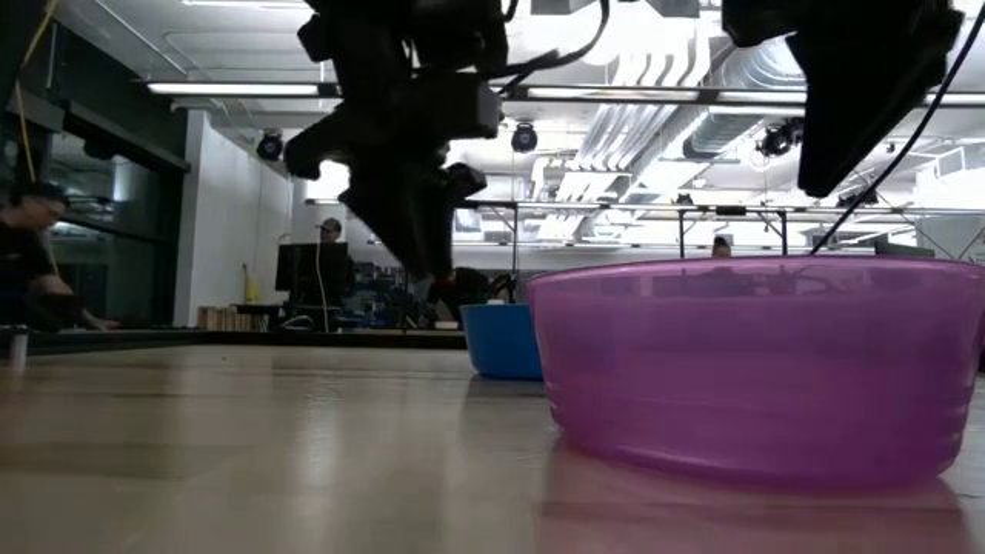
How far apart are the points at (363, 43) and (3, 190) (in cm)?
31.7
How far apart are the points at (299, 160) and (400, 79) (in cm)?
10.6
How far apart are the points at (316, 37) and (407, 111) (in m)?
0.110
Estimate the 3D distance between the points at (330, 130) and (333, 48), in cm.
12.8
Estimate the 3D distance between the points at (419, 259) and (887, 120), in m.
0.289
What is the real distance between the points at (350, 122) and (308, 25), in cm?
15.0
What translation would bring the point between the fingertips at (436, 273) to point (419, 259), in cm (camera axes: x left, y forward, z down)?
1.0, -1.8, -0.9
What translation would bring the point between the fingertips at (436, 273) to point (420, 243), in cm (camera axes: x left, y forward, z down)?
0.8, -2.0, -2.0
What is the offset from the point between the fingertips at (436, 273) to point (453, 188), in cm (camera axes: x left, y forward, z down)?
-1.1, 2.0, -6.5
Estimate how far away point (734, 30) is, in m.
0.314
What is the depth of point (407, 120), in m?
0.342
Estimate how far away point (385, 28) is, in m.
0.373
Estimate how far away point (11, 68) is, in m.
0.398
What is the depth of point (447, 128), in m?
0.364
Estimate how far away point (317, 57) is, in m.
0.406
